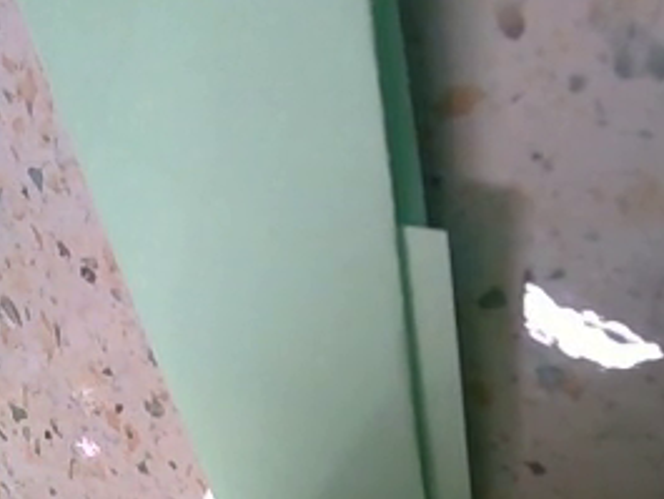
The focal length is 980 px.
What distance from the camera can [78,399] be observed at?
113 mm

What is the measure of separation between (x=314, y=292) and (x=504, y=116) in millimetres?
22

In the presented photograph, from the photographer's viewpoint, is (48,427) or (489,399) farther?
(48,427)

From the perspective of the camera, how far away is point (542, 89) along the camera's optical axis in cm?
6.4

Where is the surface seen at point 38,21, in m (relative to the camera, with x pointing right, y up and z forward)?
(-0.028, 0.022, 0.094)

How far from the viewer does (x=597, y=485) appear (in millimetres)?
67

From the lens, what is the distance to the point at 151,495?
0.350 ft

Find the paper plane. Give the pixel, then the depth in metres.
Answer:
(204,63), 0.081 metres

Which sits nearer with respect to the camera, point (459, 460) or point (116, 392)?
point (459, 460)

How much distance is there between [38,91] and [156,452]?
0.134 ft

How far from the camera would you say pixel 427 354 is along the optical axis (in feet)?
0.24

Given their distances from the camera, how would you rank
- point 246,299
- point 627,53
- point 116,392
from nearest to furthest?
point 627,53 < point 246,299 < point 116,392

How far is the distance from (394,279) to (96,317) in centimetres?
4.5

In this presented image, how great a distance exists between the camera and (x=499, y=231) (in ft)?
0.22

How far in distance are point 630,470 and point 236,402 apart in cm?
3.6

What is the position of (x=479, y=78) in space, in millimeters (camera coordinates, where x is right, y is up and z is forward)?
(10, 11, 67)

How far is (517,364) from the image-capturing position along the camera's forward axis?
7.0cm

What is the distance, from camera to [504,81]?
0.215 ft
